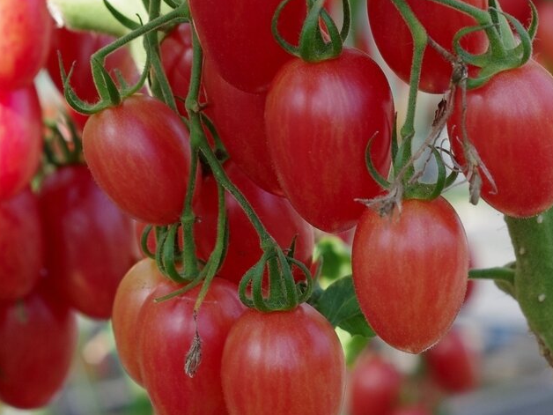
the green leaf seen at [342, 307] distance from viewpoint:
46.1 centimeters
